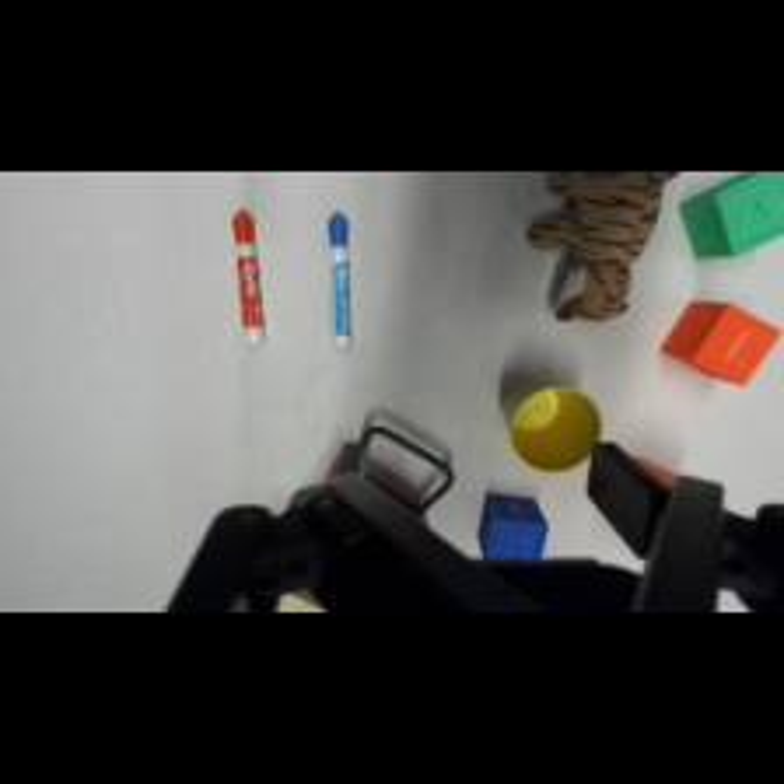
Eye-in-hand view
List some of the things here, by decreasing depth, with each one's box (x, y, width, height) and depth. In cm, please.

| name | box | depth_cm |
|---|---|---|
| yellow cup | [508, 388, 94, 84] | 43.7 |
| red marker | [234, 214, 32, 132] | 42.4 |
| blue cube | [480, 494, 70, 70] | 42.3 |
| blue marker | [329, 214, 25, 136] | 39.9 |
| orange cube | [662, 301, 118, 84] | 37.4 |
| green cube | [679, 172, 105, 87] | 35.2 |
| tiger plush toy | [528, 172, 151, 150] | 34.0 |

